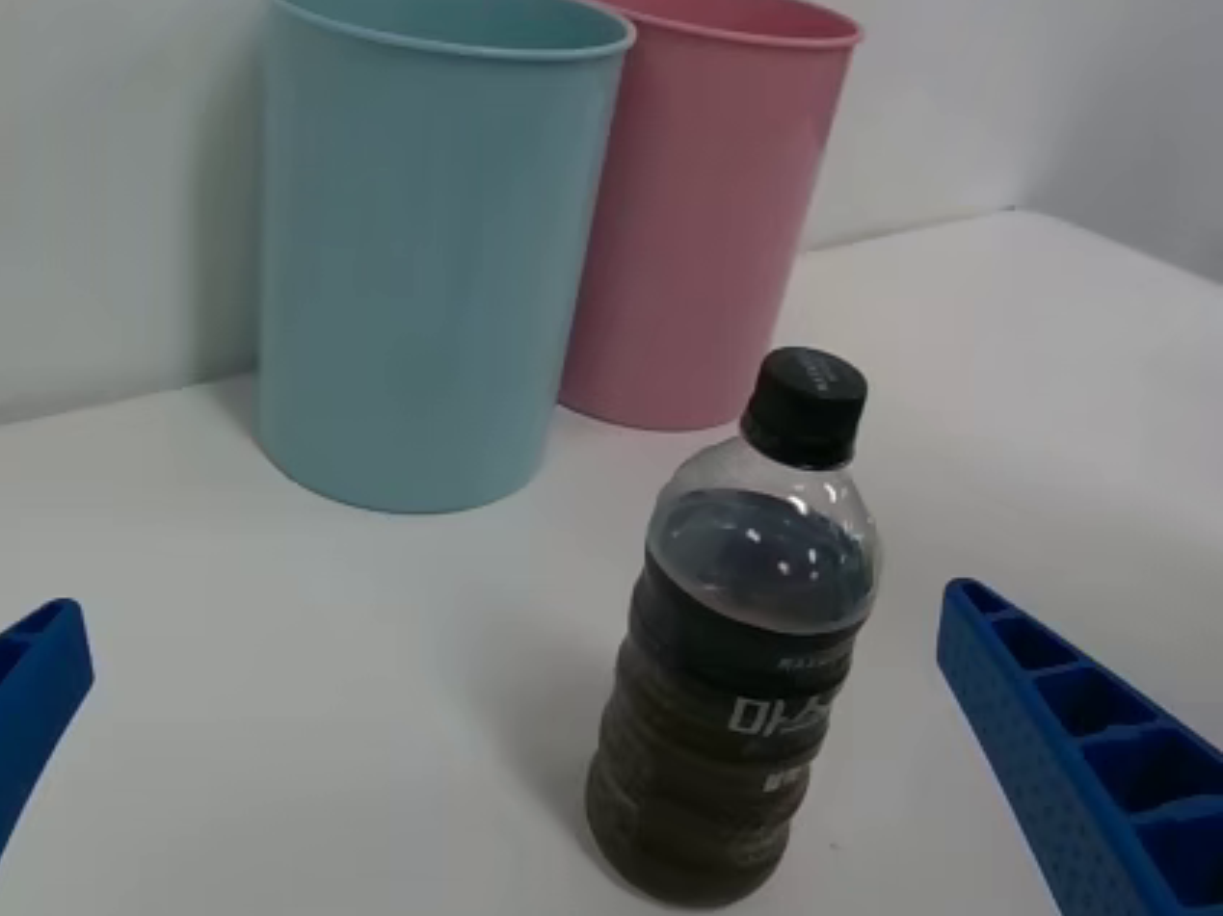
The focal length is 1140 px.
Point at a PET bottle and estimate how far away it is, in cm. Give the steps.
Pixel: (732, 648)
Edges: (632, 600), (851, 653)
Size in pixels = √((851 - 632)² + (653 - 600)²) = 225 px
Physical size ≈ 6.5 cm
Distance from the camera = focal length × physical size / size in pixels = 1140 × 6.5 / 225 = 32.9 cm
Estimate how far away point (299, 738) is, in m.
0.41
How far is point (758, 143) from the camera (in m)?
0.56
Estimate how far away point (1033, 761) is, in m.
0.12
